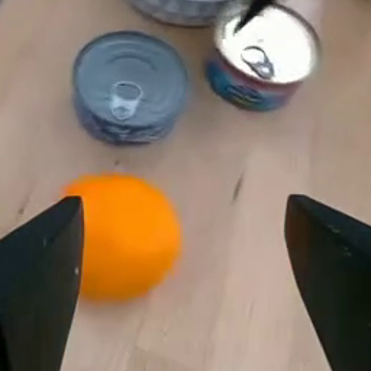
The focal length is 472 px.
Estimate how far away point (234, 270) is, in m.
0.311
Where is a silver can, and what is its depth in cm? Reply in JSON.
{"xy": [129, 87], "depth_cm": 33.8}
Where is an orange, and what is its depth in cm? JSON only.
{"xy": [122, 234], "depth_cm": 25.5}
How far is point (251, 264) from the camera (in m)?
0.314
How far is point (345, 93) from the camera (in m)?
0.405
